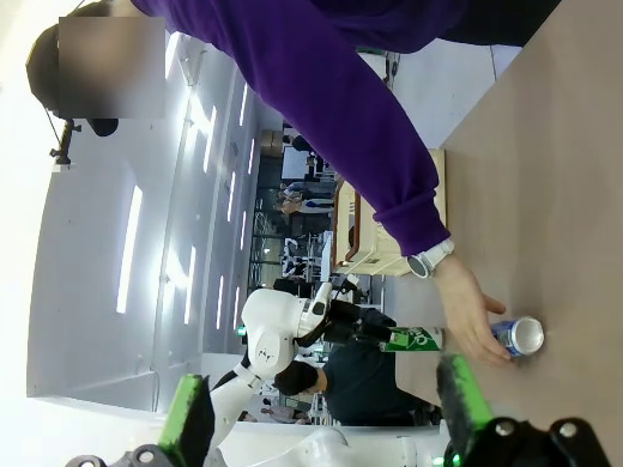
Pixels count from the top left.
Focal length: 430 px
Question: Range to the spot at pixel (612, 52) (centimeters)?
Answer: 38.2cm.

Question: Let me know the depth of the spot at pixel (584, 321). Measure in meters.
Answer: 0.430m.

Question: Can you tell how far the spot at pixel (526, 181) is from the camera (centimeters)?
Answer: 59.2cm.

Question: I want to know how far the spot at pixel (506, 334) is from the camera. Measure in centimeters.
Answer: 53.0cm.

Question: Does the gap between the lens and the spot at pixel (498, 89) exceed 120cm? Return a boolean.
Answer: False

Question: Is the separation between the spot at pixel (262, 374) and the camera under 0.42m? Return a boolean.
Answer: False

